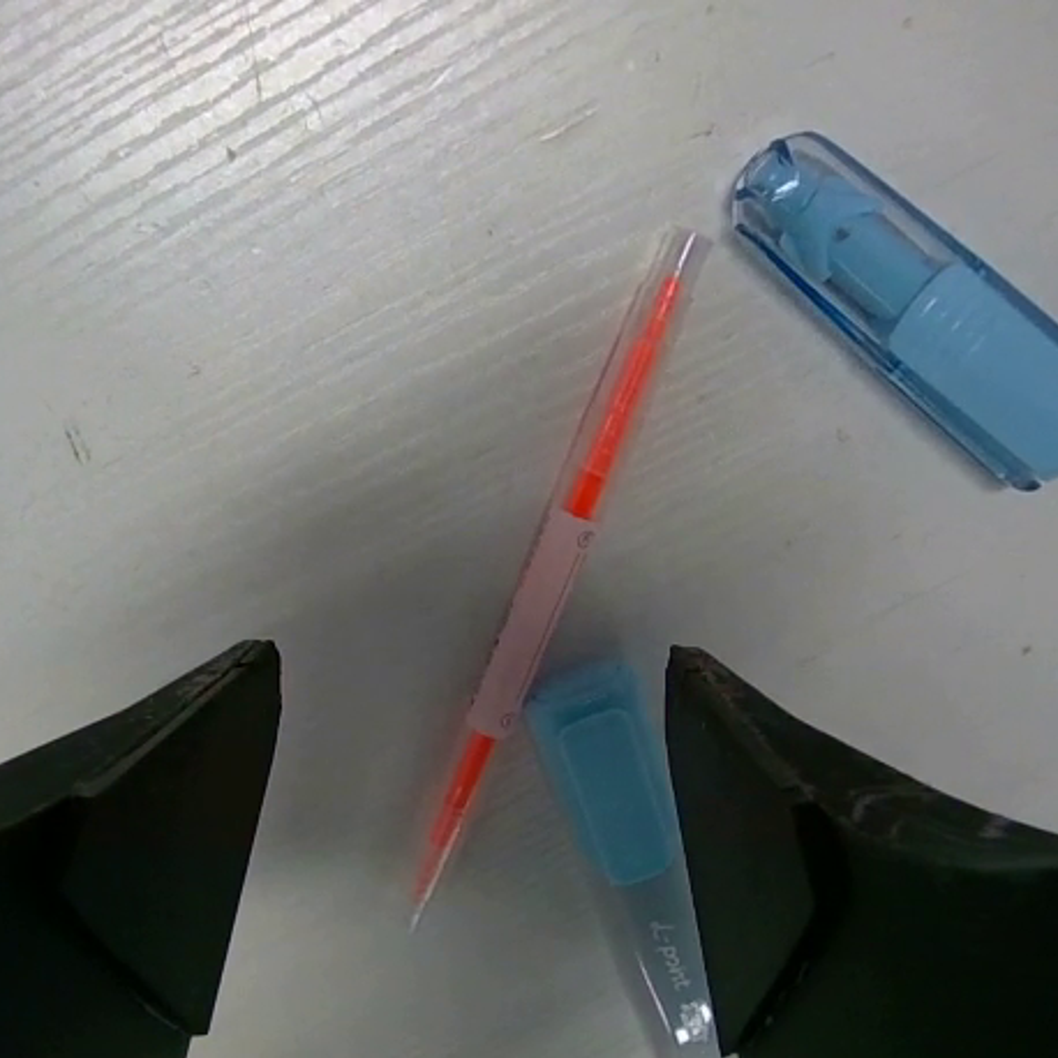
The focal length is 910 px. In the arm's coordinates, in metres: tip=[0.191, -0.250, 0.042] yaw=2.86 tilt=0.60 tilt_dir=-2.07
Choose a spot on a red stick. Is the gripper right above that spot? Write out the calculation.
Red stick: at (576, 520)
Where the gripper would land: (451, 600)
Error right in the picture ≈ 0.025 m
Error up in the picture ≈ 0.015 m
Picture right, in the arm's axes = (cos(yaw), sin(yaw)) = (cos(2.86), sin(2.86)) = (-0.961, 0.278)
Picture up, in the arm's axes = (-sin(yaw), cos(yaw)) = (-0.278, -0.961)
Move = error right * picture right + error up * picture up = 0.025 * (-0.961, 0.278) + 0.015 * (-0.278, -0.961) = (-0.028, -0.007) m
Goal = tip + move = (0.191, -0.250) + (-0.028, -0.007) = (0.163, -0.257) m
Distance to move = sqrt((-0.028)^2 + (-0.007)^2) = 0.029 m
Lined up (within 0.02 m)? 0.029 >= 0.02, so no
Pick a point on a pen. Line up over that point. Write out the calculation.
Pen: at (615, 832)
Where the gripper would land: (451, 600)
Error right in the picture ≈ 0.031 m
Error up in the picture ≈ -0.047 m
Picture right, in the arm's axes = (cos(yaw), sin(yaw)) = (cos(2.86), sin(2.86)) = (-0.961, 0.278)
Picture up, in the arm's axes = (-sin(yaw), cos(yaw)) = (-0.278, -0.961)
Move = error right * picture right + error up * picture up = 0.031 * (-0.961, 0.278) + (-0.047) * (-0.278, -0.961) = (-0.017, 0.054) m
Goal = tip + move = (0.191, -0.250) + (-0.017, 0.054) = (0.174, -0.196) m
Distance to move = sqrt((-0.017)^2 + 0.054^2) = 0.057 m
Lined up before the move (within 0.02 m)? 0.057 >= 0.02, so no
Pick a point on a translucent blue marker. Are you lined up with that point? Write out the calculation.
Translucent blue marker: at (927, 308)
Where the gripper would land: (451, 600)
Error right in the picture ≈ 0.084 m
Error up in the picture ≈ 0.055 m
Picture right, in the arm's axes = (cos(yaw), sin(yaw)) = (cos(2.86), sin(2.86)) = (-0.961, 0.278)
Picture up, in the arm's axes = (-sin(yaw), cos(yaw)) = (-0.278, -0.961)
Move = error right * picture right + error up * picture up = 0.084 * (-0.961, 0.278) + 0.055 * (-0.278, -0.961) = (-0.096, -0.030) m
Goal = tip + move = (0.191, -0.250) + (-0.096, -0.030) = (0.095, -0.280) m
Distance to move = sqrt((-0.096)^2 + (-0.030)^2) = 0.101 m
Lined up (within 0.02 m)? 0.101 >= 0.02, so no
